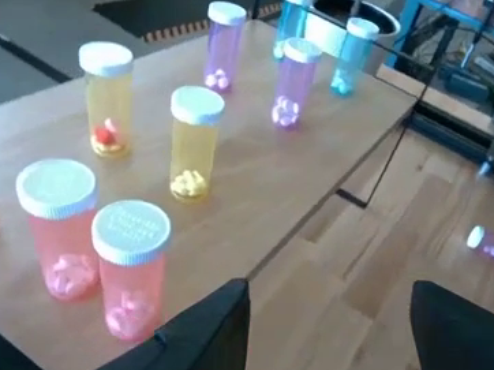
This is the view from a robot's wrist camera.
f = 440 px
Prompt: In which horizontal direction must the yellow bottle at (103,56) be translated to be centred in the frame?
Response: right

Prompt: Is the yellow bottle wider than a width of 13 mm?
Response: yes

